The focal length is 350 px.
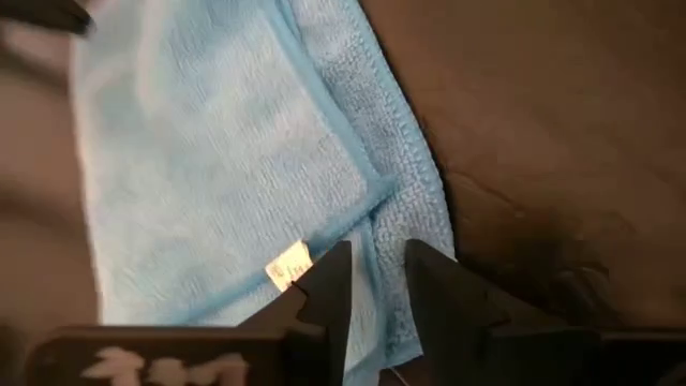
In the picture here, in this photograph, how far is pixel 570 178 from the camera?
0.098 m

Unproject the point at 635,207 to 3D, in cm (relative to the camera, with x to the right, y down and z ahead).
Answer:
(7.7, 0.3, 9.1)

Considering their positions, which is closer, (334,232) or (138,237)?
(334,232)

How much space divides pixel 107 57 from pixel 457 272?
0.755 ft

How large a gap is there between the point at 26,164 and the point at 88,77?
3.67 inches

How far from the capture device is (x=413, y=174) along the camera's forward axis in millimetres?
118

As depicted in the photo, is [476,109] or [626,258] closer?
[626,258]

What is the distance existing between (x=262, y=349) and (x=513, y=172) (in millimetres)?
95

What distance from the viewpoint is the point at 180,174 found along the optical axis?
0.169 m

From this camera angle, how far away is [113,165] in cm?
19.4

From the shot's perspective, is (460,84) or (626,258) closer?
(626,258)

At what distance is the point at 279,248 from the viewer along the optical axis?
0.457 feet

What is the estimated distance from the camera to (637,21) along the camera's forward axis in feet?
0.312

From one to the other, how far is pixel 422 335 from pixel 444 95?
7.6cm

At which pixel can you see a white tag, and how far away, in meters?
(287, 266), 0.134 meters

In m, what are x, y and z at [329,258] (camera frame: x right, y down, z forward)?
(-0.004, 0.016, 0.089)

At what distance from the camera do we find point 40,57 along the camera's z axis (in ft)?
0.830

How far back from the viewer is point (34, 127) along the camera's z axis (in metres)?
0.248
